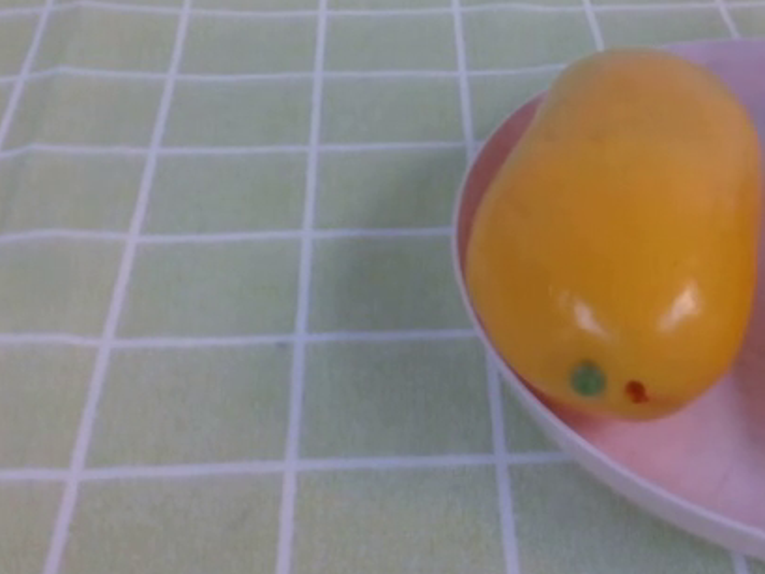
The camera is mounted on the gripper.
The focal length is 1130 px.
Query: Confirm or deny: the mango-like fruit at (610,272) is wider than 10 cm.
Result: No.
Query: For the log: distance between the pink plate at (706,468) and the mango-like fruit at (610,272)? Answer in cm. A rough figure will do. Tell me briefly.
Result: Looks like 6 cm.
